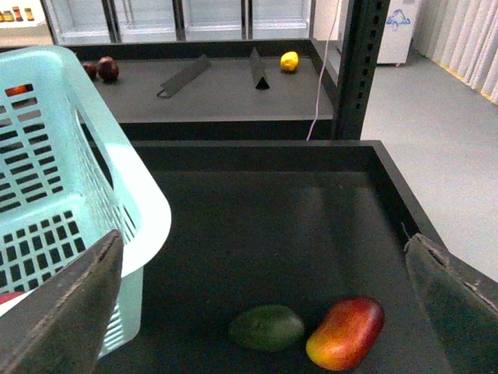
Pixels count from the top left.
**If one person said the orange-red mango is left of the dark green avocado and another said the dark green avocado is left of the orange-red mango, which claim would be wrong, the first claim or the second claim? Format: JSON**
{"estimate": "the first claim"}

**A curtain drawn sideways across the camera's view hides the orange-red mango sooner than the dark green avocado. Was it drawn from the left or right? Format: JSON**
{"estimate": "right"}

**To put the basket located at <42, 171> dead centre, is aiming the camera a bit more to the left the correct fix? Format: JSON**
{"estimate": "yes"}

